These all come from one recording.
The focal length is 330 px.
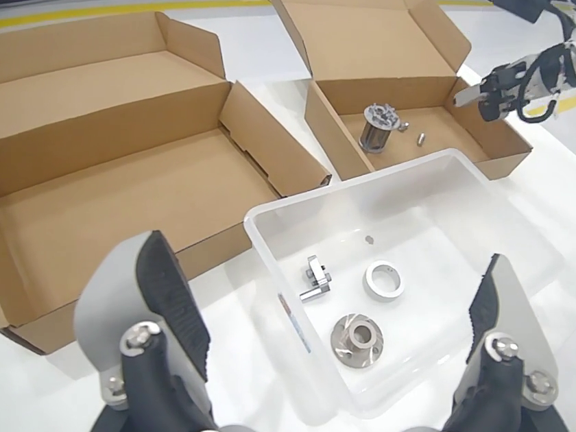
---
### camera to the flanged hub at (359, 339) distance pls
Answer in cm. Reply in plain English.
Roughly 34.8 cm from the viewpoint.

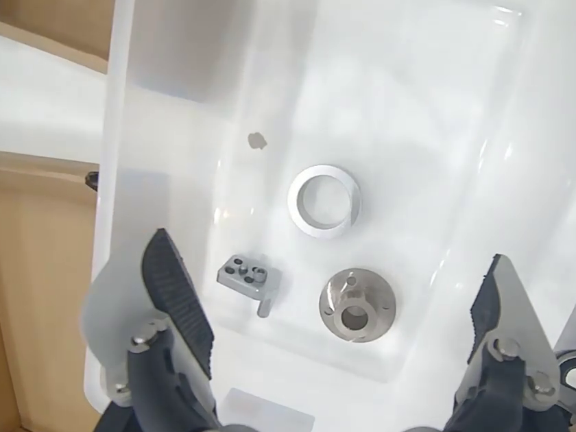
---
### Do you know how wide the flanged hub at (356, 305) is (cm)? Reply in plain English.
Something like 5.6 cm.

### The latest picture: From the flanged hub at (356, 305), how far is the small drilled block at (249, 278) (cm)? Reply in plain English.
Just about 7.9 cm.

